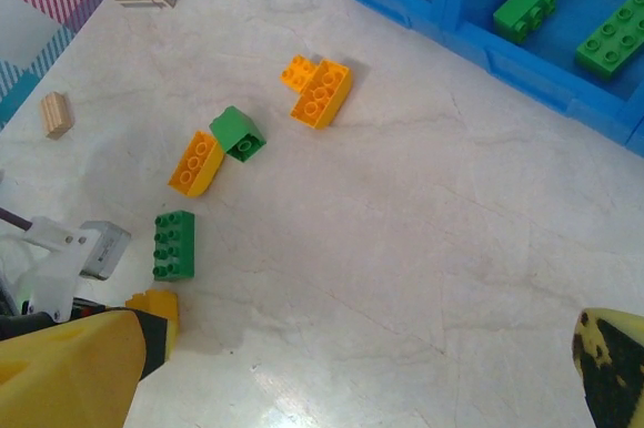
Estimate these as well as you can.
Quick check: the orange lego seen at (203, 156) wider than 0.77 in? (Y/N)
Y.
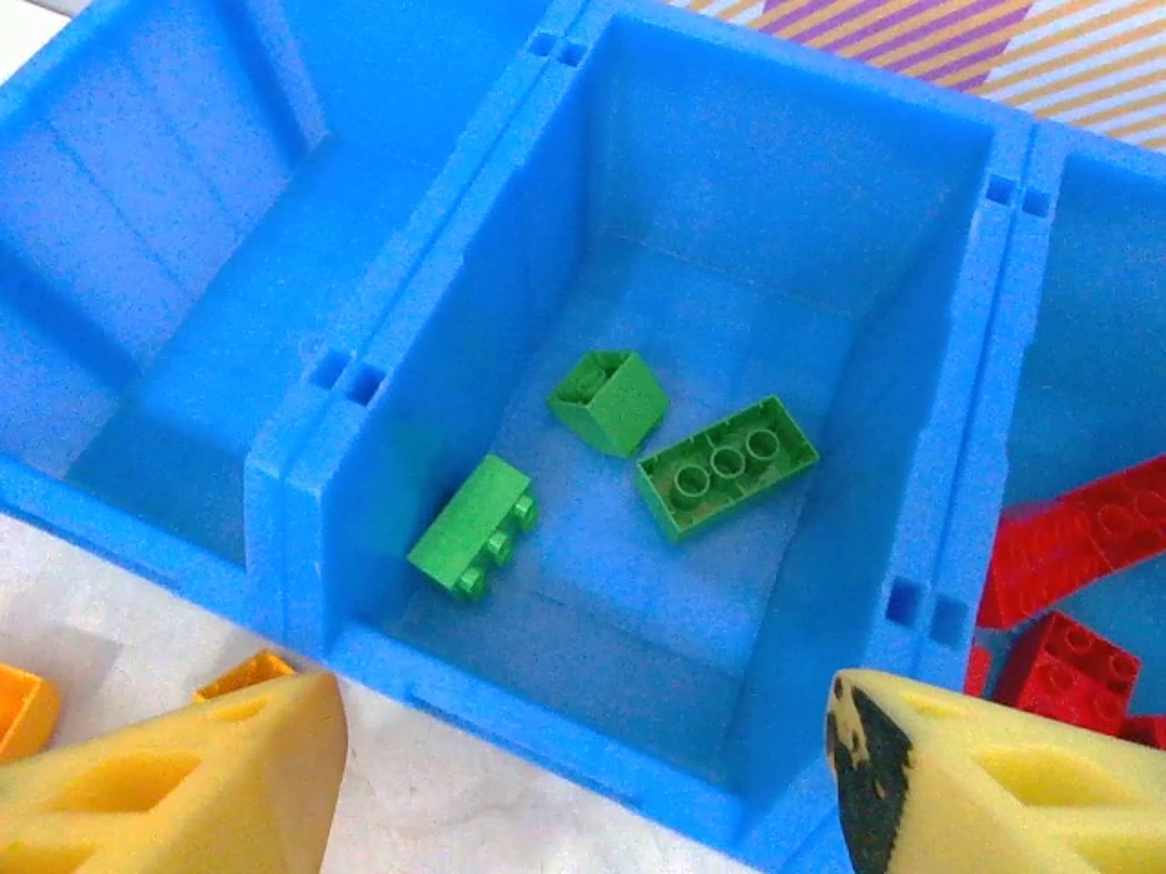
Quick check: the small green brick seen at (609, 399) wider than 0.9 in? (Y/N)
Y.
